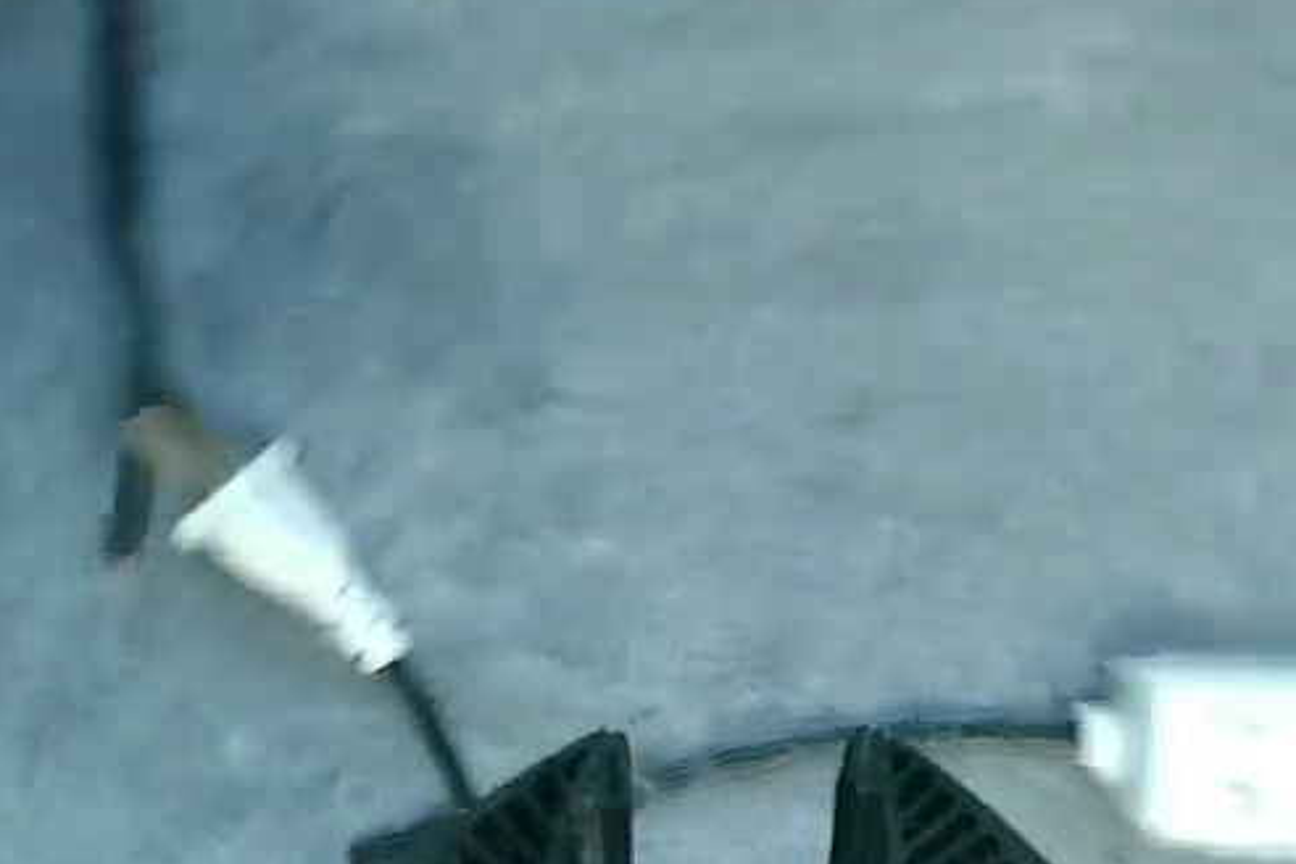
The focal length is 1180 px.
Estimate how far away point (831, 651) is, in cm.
22.1
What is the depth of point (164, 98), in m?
0.200
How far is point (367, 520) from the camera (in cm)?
20.7
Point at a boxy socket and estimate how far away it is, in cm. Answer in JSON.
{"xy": [1255, 762], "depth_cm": 21.2}
